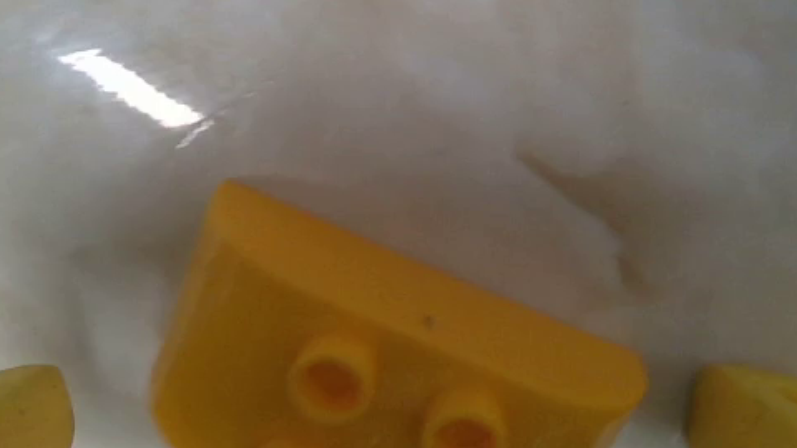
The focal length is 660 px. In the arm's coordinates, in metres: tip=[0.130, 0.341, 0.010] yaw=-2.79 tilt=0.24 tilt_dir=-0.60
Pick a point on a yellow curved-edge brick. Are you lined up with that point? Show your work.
Yellow curved-edge brick: at (377, 384)
Where the gripper would land: (381, 398)
Gap right in the image ≈ 0.001 m
Gap up in the image ≈ 0.012 m
Image right, in the arm's axes = (cos(yaw), sin(yaw)) = (cos(-2.79), sin(-2.79)) = (-0.939, -0.344)
Image up, in the arm's axes = (-sin(yaw), cos(yaw)) = (0.344, -0.939)
Move = gap right × image right + gap up × image up = 0.001 × (-0.939, -0.344) + 0.012 × (0.344, -0.939) = (0.003, -0.012) m
New position = tip + move = (0.130, 0.341) + (0.003, -0.012) = (0.133, 0.329) m
Length of the move = √(0.003² + (-0.012)²) = 0.012 m
Lined up (within 0.02 m)? 0.012 < 0.02, so yes
